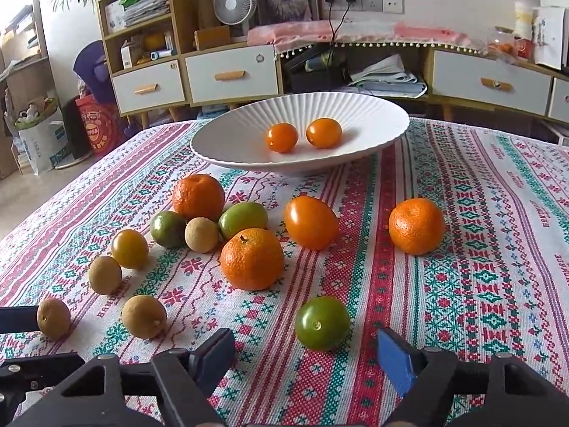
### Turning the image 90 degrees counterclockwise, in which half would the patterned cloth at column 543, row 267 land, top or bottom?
top

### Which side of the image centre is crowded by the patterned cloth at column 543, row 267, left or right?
right

